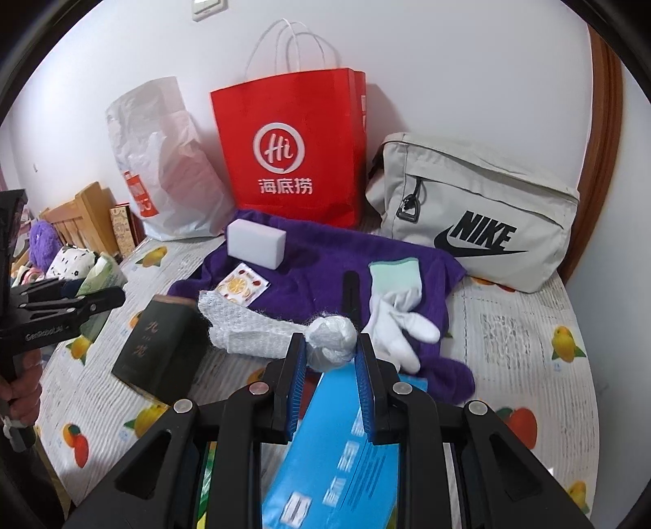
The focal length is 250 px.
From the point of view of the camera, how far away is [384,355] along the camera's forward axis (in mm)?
228

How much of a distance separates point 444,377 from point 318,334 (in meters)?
0.16

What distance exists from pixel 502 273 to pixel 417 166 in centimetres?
19.8

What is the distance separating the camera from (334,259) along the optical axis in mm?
378

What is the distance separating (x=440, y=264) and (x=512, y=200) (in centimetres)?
14.6

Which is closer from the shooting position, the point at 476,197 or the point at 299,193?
the point at 476,197

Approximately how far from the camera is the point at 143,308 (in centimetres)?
32.8

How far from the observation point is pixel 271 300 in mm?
325

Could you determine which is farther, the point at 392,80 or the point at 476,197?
the point at 392,80

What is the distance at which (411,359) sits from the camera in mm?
214

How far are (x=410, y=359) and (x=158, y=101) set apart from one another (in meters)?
0.50

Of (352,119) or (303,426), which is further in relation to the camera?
(352,119)

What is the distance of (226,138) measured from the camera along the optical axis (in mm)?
349

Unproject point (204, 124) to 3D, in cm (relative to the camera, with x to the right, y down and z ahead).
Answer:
(-28.4, -34.0, 43.3)

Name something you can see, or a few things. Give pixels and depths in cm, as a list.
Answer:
- dark green box (159, 346): 20.7 cm
- purple towel (325, 260): 37.8 cm
- black stick (350, 296): 32.4 cm
- white glove (396, 313): 25.2 cm
- fruit-print sachet (240, 288): 33.4 cm
- blue tissue box (346, 455): 14.2 cm

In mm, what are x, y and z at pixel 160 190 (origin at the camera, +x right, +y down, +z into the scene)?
(-291, -147, 338)

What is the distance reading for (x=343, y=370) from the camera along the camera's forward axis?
19.4 centimetres

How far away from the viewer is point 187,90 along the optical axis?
377mm
